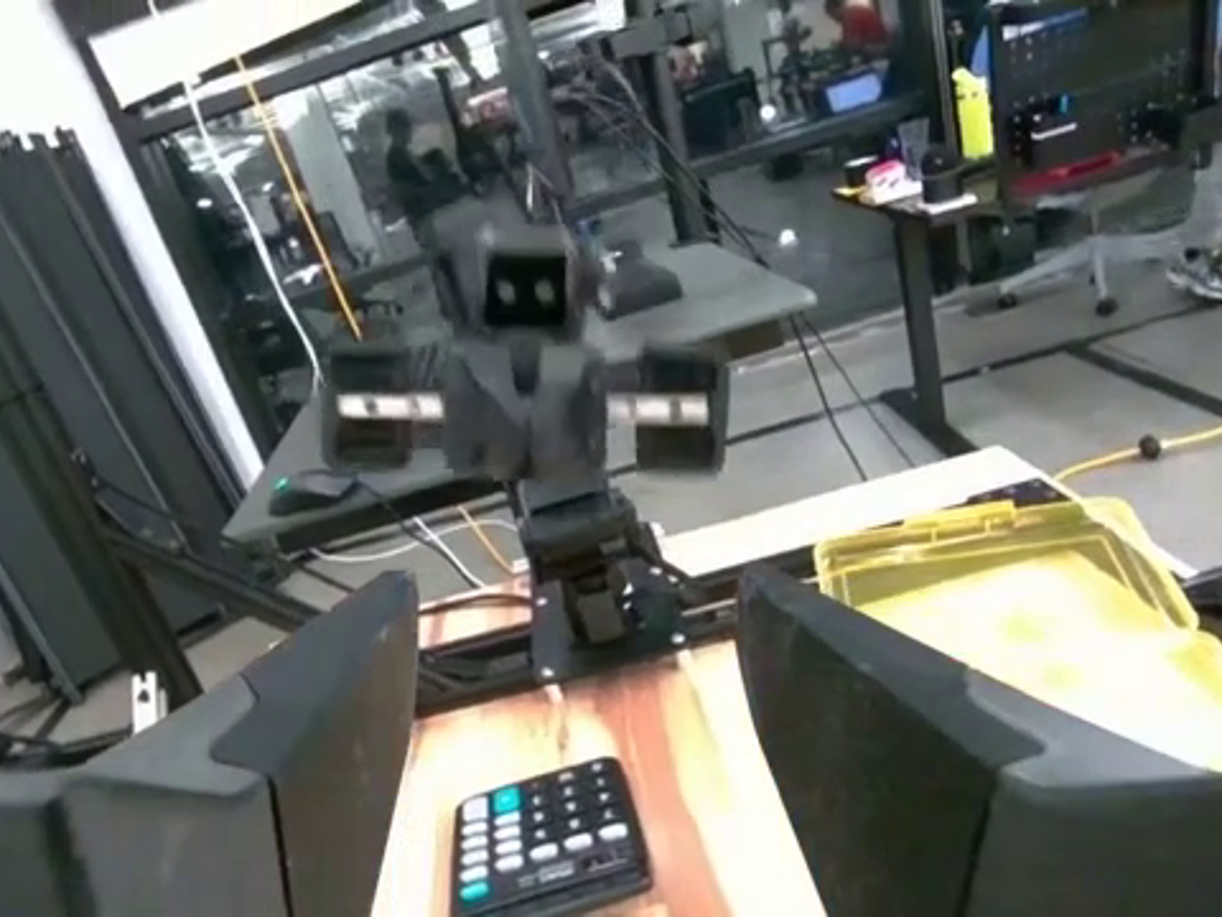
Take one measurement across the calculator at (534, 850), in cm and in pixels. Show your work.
Real span: about 11.5 cm
Endpoints: (452, 875), (637, 821)
Span in pixels = sqrt((637 - 452)^2 + (875 - 821)^2) = 193 px
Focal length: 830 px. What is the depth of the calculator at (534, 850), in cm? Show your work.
Depth = focal length * real span / span in pixels = 830 * 11.5 / 193 = 49.5 cm
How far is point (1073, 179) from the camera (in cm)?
199.6
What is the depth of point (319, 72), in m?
3.37
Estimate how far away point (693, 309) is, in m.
1.04
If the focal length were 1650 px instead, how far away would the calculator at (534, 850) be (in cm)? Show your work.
Depth = focal length * real span / span in pixels = 1650 * 11.5 / 193 = 98.3 cm
